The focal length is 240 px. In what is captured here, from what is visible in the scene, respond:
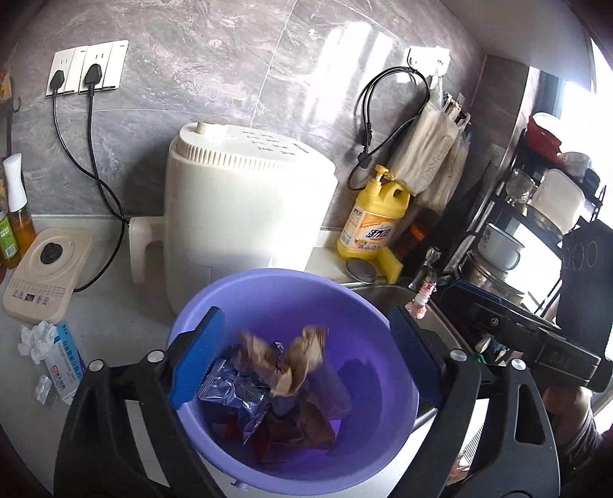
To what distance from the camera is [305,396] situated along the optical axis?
8.10 inches

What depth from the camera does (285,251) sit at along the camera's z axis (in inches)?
10.72

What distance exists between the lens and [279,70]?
1.084ft

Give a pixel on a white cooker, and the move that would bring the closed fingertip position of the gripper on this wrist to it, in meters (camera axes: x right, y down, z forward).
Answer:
[245, 203], offset (-0.056, -0.075, 0.085)

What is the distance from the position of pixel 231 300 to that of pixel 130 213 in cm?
35.6

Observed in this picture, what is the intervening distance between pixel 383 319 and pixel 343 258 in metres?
0.386

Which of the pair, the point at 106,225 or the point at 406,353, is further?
the point at 106,225

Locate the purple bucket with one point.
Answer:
(291, 383)

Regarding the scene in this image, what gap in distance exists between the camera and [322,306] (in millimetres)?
237

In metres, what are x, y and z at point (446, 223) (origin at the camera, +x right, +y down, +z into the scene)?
(0.400, -0.062, 0.584)

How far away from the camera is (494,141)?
0.463m

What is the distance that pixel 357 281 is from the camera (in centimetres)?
53.3

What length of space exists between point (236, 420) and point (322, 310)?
0.496 ft

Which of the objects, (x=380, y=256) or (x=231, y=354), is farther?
(x=380, y=256)

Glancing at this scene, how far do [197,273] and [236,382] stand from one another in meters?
0.125

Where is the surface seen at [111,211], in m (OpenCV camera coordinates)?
(-0.378, -0.067, 0.341)

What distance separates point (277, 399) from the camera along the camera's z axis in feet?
0.689

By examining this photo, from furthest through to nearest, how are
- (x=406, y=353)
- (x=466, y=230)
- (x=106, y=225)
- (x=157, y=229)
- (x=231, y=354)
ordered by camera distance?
(x=466, y=230) > (x=106, y=225) > (x=157, y=229) > (x=231, y=354) > (x=406, y=353)

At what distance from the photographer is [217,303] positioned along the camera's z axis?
181mm
